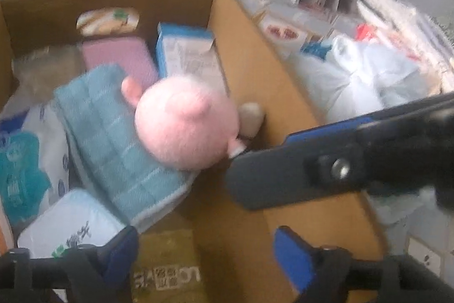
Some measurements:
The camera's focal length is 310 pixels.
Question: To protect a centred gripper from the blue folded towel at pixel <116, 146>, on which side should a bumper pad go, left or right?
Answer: Left.

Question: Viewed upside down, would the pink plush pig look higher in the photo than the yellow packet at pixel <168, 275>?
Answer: No.

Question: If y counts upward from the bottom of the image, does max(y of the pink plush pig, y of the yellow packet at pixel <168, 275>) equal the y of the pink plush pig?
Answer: Yes.

